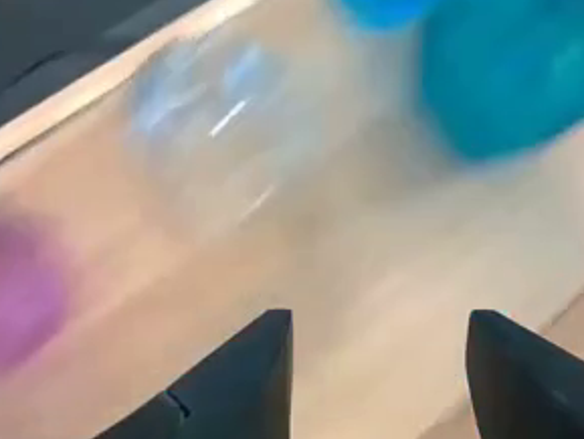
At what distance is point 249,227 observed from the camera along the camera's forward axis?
0.280 m

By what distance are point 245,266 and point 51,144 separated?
3.78 inches

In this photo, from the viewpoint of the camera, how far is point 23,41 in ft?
4.260

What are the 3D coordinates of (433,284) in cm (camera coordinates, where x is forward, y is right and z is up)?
(28.2, 6.2, -2.8)

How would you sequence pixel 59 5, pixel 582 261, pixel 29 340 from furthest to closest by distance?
pixel 59 5, pixel 582 261, pixel 29 340

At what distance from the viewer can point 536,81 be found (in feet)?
0.691

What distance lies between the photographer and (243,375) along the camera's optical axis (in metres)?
0.080

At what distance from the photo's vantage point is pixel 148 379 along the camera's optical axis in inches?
10.40

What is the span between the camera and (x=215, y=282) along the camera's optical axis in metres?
0.274

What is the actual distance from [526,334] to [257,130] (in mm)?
211

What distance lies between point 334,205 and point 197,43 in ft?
0.311

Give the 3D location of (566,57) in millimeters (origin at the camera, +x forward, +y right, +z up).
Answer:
(201, 87, 51)

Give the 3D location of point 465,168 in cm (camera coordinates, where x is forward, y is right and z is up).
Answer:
(29.4, 7.9, 2.3)

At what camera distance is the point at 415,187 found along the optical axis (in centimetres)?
29.0

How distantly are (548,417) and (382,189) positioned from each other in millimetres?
218

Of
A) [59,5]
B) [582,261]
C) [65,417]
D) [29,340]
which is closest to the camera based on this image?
[29,340]

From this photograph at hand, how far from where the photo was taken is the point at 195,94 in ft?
0.953

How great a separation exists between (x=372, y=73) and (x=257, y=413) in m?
0.245

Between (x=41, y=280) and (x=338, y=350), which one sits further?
(x=338, y=350)

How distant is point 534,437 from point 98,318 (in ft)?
0.716

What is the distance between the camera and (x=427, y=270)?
283mm

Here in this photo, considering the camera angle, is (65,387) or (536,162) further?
(536,162)

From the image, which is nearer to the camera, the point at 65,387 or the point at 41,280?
the point at 41,280
